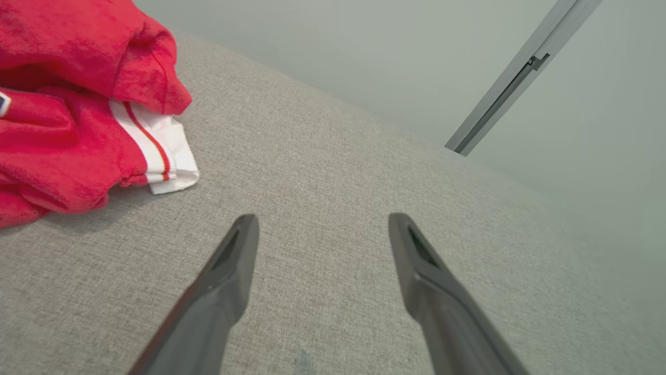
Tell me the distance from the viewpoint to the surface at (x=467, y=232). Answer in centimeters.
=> 29.0 centimetres
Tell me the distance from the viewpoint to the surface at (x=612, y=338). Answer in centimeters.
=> 27.0 centimetres
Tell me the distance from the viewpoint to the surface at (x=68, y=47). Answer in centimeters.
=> 15.4 centimetres
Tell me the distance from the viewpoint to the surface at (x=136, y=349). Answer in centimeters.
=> 13.4 centimetres
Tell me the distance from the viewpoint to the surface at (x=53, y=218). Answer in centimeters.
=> 15.6 centimetres
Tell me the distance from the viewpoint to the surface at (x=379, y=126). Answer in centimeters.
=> 39.9 centimetres
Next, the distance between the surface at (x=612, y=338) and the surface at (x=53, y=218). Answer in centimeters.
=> 41.5 centimetres
